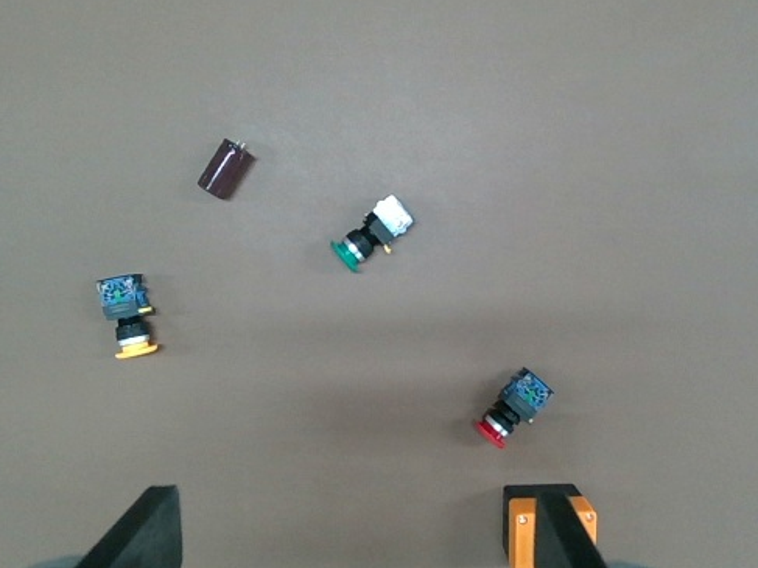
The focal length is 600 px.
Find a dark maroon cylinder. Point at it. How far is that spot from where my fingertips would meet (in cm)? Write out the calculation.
Where the fingertips would meet: at (362, 503), depth ≈ 16.4 cm
Dark maroon cylinder: at (231, 164), depth ≈ 56.1 cm
Forward = object depth - fingertip depth = 56.1 - 16.4 = 39.7 cm
Right of the fingertips ≈ -14.9 cm
Down from the fingertips ≈ -17.2 cm
Distance = √(forward² + right² + down²) = √(39.7² + (-14.9)² + (-17.2)²) = 45.8 cm
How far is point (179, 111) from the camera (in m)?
0.577
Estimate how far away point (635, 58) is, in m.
0.584
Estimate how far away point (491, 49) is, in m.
0.579
